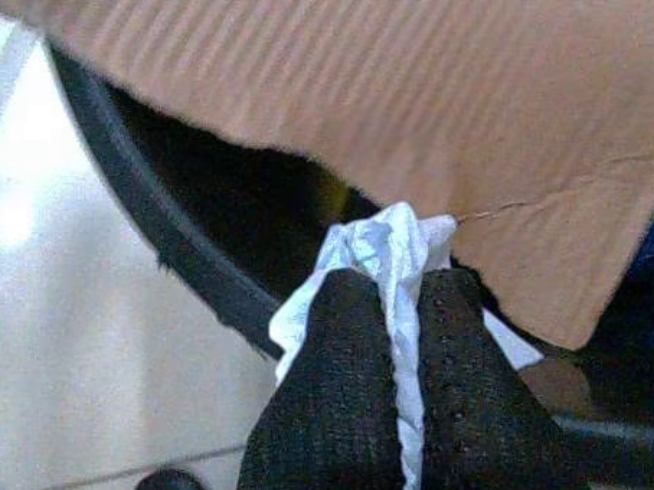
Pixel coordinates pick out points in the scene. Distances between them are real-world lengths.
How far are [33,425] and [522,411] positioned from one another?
21.13 inches

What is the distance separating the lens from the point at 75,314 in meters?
0.50

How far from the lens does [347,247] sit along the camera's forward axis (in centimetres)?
9.8

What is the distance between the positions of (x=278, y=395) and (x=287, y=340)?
18 mm

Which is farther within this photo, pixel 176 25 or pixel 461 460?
pixel 176 25

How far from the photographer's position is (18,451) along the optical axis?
0.51 meters

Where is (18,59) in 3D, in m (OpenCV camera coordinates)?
(-0.275, -0.165, 0.530)

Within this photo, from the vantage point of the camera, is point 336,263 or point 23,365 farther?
point 23,365

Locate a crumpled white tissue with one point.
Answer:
(379,242)

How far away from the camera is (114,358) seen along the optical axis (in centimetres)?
48.9

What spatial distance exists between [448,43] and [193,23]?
63 mm

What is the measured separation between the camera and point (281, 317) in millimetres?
91

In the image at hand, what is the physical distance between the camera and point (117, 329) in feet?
1.61

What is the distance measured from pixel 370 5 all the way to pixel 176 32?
0.153 ft

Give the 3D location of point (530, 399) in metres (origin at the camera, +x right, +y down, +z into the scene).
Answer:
(0.023, 0.018, 0.065)

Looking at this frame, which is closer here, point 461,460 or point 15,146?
point 461,460

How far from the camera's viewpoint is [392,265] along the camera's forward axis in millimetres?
89

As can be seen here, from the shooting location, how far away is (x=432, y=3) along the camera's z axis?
14.6cm
